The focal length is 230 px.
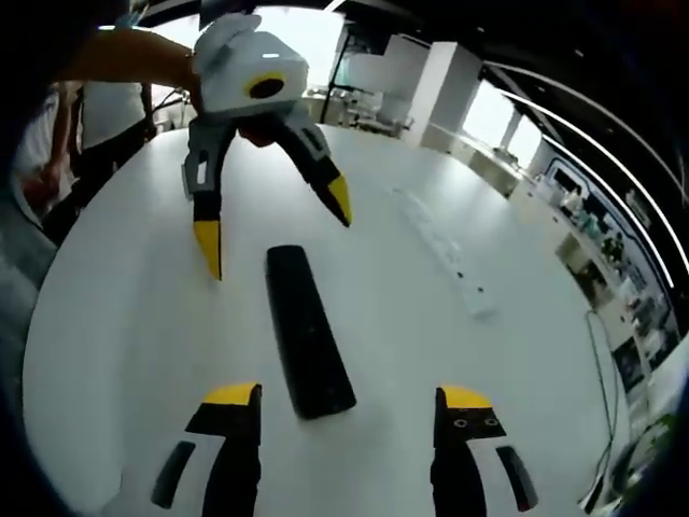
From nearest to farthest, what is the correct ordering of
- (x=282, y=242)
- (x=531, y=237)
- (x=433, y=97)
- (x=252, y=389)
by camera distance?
(x=252, y=389) < (x=282, y=242) < (x=531, y=237) < (x=433, y=97)

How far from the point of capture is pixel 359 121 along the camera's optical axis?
2425mm

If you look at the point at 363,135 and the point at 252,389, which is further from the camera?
the point at 363,135

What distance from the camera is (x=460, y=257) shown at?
296mm

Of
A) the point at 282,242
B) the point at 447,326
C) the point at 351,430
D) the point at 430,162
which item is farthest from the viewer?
the point at 430,162

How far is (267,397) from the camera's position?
5.23 inches

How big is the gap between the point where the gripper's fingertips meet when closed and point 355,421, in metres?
0.046

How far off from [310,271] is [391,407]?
0.133 m

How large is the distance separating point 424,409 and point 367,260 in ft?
0.524

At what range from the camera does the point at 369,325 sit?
19.1 centimetres

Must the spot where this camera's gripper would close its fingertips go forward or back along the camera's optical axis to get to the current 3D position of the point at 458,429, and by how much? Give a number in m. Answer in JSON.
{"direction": "back", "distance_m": 0.062}

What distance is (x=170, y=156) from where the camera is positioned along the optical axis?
0.331 metres

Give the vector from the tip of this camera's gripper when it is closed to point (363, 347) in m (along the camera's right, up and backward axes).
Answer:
(0.003, -0.001, -0.049)

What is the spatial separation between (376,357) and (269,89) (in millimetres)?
217

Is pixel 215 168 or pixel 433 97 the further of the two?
pixel 433 97

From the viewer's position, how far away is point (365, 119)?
7.921ft

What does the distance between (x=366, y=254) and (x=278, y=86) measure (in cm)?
18.9

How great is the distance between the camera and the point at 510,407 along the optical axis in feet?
0.516

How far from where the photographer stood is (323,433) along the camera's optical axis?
12.6 centimetres

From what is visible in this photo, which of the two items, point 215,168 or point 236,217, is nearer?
point 215,168

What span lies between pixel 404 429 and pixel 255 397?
0.366 ft

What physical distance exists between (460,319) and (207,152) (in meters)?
0.281

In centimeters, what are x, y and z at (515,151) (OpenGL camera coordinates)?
(369.5, 274.3, -335.8)

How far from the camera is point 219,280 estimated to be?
18.3cm

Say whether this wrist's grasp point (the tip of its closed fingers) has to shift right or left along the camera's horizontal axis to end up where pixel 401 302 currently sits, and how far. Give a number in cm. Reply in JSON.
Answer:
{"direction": "right", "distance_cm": 4.3}

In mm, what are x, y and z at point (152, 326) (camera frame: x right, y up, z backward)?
(-160, -41, -135)

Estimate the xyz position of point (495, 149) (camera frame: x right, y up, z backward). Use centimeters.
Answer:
(298.5, 254.5, -326.4)
